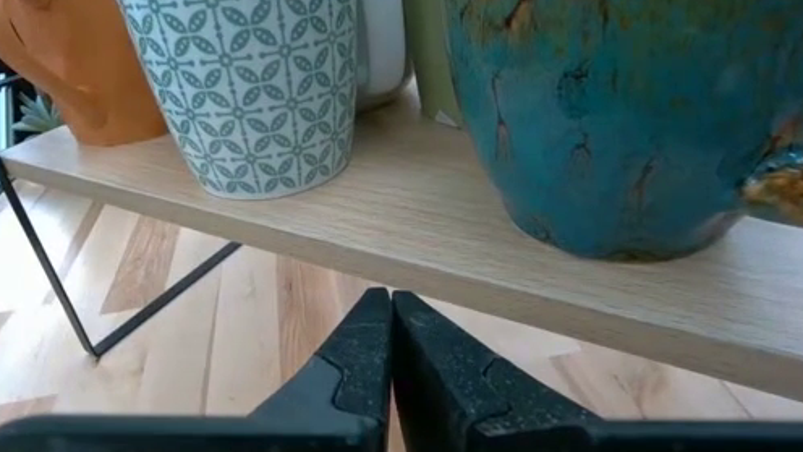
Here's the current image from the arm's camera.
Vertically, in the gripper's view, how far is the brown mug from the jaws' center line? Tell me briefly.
Offset is 5.9 cm up.
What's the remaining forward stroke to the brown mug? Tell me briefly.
11.8 cm from the fingertips.
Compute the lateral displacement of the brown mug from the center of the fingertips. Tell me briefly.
From here, 12.2 cm to the left.
